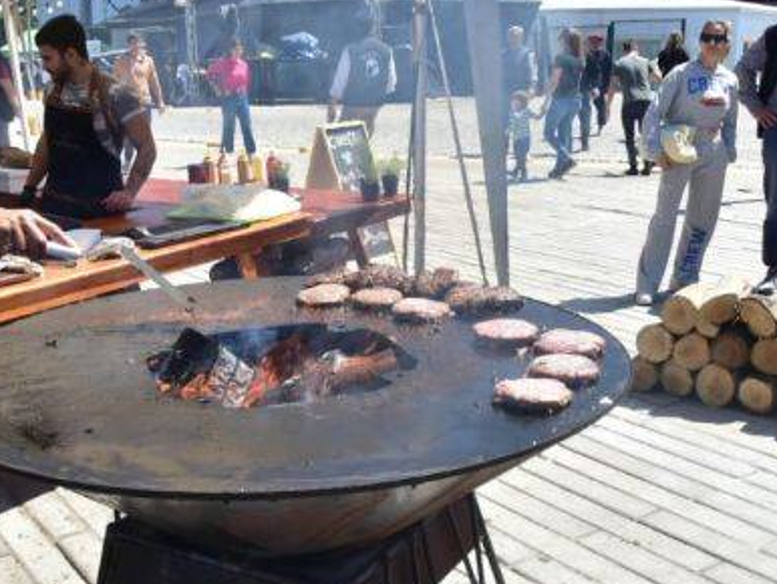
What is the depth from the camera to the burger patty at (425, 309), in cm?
280.1
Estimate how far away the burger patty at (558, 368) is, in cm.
219.1
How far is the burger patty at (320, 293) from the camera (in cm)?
296.7
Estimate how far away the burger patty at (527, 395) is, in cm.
201.2
